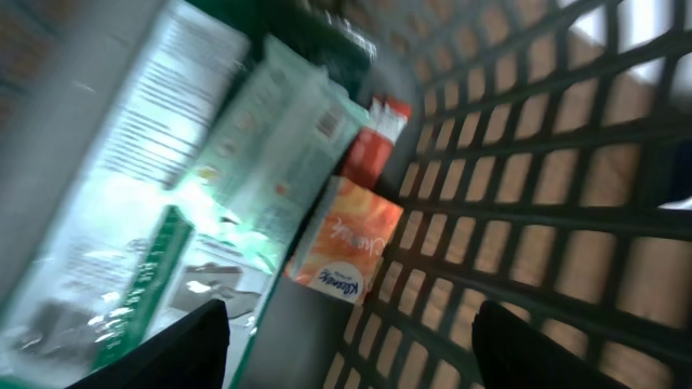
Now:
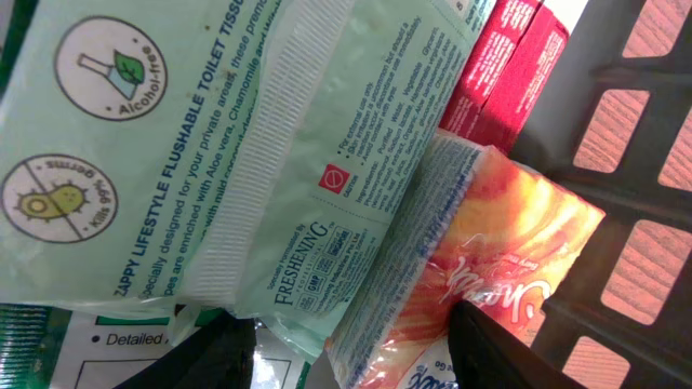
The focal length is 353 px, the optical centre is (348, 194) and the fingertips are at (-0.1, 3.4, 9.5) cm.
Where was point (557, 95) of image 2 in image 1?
[393, 167]
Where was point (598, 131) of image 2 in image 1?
[406, 180]
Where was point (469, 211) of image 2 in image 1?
[338, 200]
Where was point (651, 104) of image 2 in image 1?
[419, 169]
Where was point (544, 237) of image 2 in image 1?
[375, 215]
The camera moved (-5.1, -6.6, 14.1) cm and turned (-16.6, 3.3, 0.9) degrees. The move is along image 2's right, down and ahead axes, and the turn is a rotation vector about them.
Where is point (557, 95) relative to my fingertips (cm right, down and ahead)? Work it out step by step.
Same point in image 1: (393, 167)
Lens distortion: small
Corrected for the turn = (393, 167) rotated by (16.6, -3.3, -0.9) degrees = (373, 59)
Shift in x = 373 − 557 = -184 px
Pixels from centre = 373 − 348 = 25 px
Depth = (focal length × move right − pixels from centre × move ahead) ÷ shift = (353 × (-5.1) − 25 × 14.1) ÷ (-184) = (-1800.3 − 352.5) ÷ (-184) = -2152.8 ÷ (-184) = 11.7 cm
Right of the camera = (x − centre x) × depth ÷ focal length = (557 − 348) × 11.7 ÷ 353 = 6.9 cm
Down from the camera = (y − centre y) × depth ÷ focal length = (95 − 194) × 11.7 ÷ 353 = -3.3 cm
From the fingertips = (right, down, depth) − fingertips = (6.9, -3.3, 11.7) − (-0.1, 3.4, 9.5) = (7.0, -6.7, 2.2) cm
Between the fingers? no
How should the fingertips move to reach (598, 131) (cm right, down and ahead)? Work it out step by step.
Same point in image 1: (406, 180)
Lens distortion: small
Corrected for the turn = (406, 180) rotated by (16.6, -3.3, -0.9) degrees = (387, 73)
Shift in x = 387 − 598 = -211 px
Pixels from centre = 387 − 348 = 39 px
Depth = (focal length × move right − pixels from centre × move ahead) ÷ shift = (353 × (-5.1) − 39 × 14.1) ÷ (-211) = (-1800.3 − 549.9) ÷ (-211) = -2350.2 ÷ (-211) = 11.1 cm
Right of the camera = (x − centre x) × depth ÷ focal length = (598 − 348) × 11.1 ÷ 353 = 7.9 cm
Down from the camera = (y − centre y) × depth ÷ focal length = (131 − 194) × 11.1 ÷ 353 = -2.0 cm
From the fingertips = (right, down, depth) − fingertips = (7.9, -2.0, 11.1) − (-0.1, 3.4, 9.5) = (8.0, -5.4, 1.6) cm
Between the fingers? no
